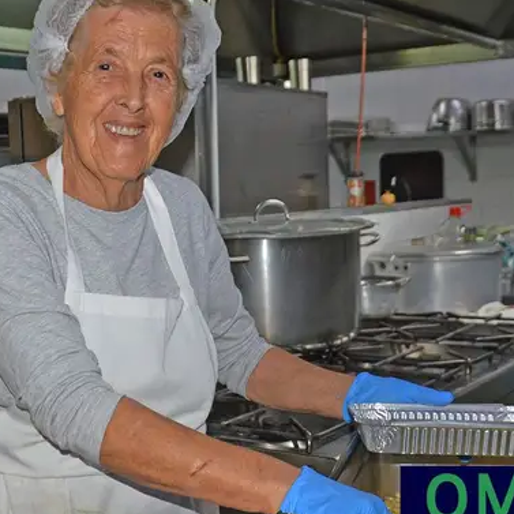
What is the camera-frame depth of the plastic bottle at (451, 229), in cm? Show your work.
Opposite edges: (455, 205), (446, 246)
True size parallel to the image plane ≈ 18.1 cm
Apparent size = sqrt((455 - 446)^2 + (246 - 205)^2) = 42 px
Focal length ≈ 920 px
Depth = focal length * true size / apparent size = 920 * 18.1 / 42 = 396.5 cm
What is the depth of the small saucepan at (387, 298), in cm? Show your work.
Opposite edges: (360, 281), (408, 281)
True size parallel to the image plane ≈ 17.8 cm
Apparent size = 408 - 360 = 48 px
Depth = focal length * true size / apparent size = 920 * 17.8 / 48 = 341.2 cm
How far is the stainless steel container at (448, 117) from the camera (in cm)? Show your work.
Opposite edges: (427, 121), (470, 121)
True size parallel to the image plane ≈ 30.6 cm
Apparent size = 470 - 427 = 43 px
Depth = focal length * true size / apparent size = 920 * 30.6 / 43 = 654.7 cm
